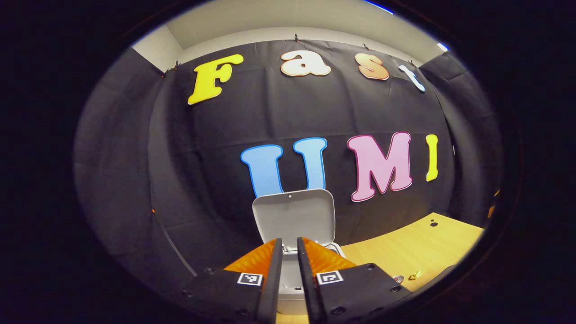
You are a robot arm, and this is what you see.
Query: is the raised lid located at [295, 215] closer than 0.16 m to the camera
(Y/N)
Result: N
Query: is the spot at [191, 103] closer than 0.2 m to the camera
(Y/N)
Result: N
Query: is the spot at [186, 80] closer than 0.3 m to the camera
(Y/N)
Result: N
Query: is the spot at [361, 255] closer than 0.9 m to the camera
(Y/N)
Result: Y
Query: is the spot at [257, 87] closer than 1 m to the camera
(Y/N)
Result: Y
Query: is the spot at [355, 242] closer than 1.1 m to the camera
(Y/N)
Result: Y
